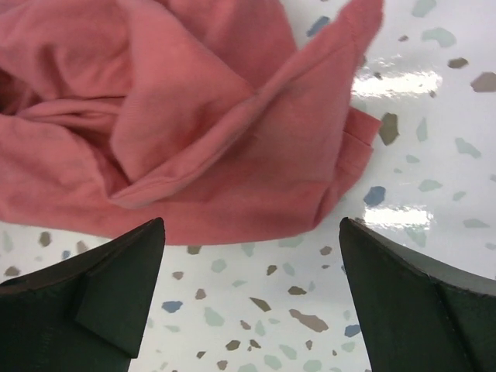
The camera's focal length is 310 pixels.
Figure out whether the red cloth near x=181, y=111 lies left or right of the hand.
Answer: left
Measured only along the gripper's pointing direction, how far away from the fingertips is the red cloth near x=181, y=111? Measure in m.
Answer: ~0.041 m
